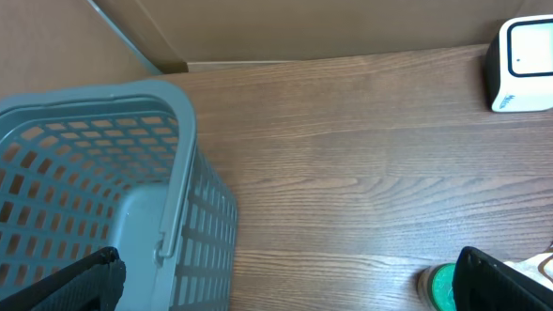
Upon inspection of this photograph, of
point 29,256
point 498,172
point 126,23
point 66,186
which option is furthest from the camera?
point 126,23

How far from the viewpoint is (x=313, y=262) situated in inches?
18.79

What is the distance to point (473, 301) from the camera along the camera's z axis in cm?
8.0

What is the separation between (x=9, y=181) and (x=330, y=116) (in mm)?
479

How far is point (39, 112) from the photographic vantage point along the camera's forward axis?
331mm

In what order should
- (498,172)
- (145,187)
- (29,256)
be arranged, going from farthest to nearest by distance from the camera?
(145,187), (498,172), (29,256)

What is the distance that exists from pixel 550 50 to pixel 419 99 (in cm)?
18.2

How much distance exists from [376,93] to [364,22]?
0.429ft

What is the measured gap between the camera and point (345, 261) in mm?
468

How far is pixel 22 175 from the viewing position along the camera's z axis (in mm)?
367

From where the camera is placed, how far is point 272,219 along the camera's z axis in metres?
0.518

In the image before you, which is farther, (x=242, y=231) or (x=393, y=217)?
(x=242, y=231)

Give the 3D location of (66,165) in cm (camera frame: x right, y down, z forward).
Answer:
(-30.1, 1.5, 42.9)

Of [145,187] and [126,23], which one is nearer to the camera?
[145,187]

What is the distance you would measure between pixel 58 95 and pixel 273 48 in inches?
16.99

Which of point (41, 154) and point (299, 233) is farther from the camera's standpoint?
point (299, 233)

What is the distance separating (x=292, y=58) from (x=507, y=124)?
417 mm

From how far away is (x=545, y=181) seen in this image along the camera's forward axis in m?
0.450

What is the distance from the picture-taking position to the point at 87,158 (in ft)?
1.467

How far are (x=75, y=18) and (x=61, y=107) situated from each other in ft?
1.146

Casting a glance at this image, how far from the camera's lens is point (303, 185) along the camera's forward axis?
0.529m

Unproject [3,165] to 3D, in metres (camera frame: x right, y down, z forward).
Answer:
(-0.313, 0.012, 0.341)

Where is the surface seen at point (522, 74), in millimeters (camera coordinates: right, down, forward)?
(363, -119, 451)
